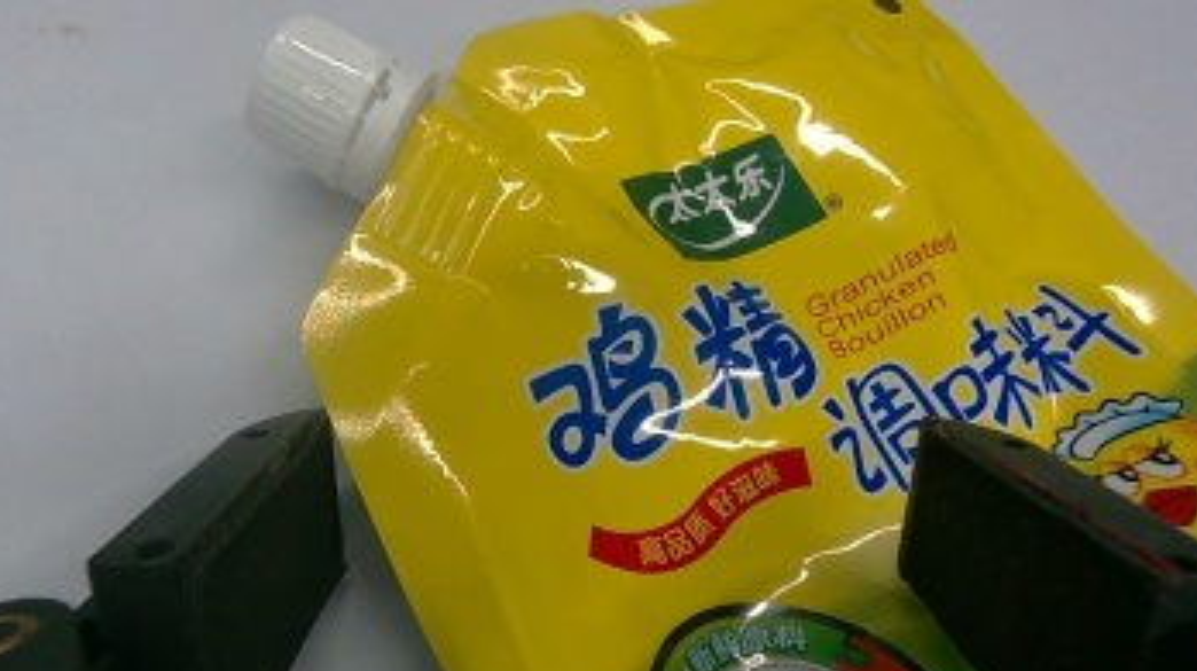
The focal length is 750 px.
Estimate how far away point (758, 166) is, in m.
0.13
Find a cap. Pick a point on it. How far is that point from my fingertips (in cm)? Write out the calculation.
Where the fingertips would meet: pixel (615, 456), depth ≈ 11.2 cm
Cap: pixel (335, 98), depth ≈ 10.3 cm
Ahead = object depth - fingertip depth = 10.3 - 11.2 = -0.9 cm
Right of the fingertips ≈ -4.0 cm
Down from the fingertips ≈ -5.0 cm
Distance = √(ahead² + right² + down²) = √((-0.9)² + (-4.0)² + (-5.0)²) = 6.5 cm
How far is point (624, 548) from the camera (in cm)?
9.8
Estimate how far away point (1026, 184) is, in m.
0.14
